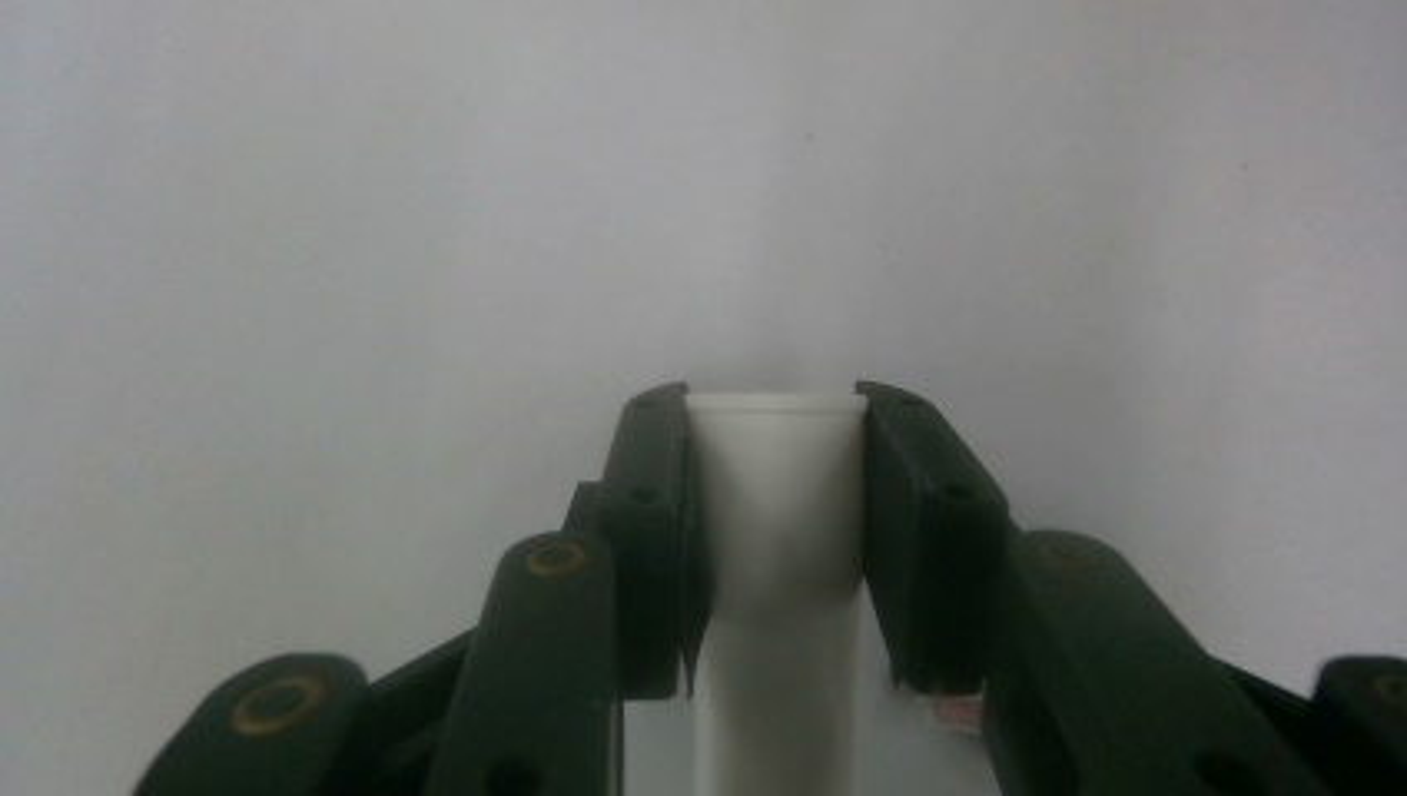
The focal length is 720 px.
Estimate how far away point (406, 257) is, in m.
0.124
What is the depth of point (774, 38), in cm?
12.6
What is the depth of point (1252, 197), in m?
0.123
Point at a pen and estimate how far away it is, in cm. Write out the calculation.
Pixel: (771, 548)
Edge pixels: (711, 593), (857, 593)
Apparent size = 857 - 711 = 146 px
Actual size ~ 1.8 cm
Distance from the camera = focal length * actual size / apparent size = 720 * 1.8 / 146 = 8.9 cm
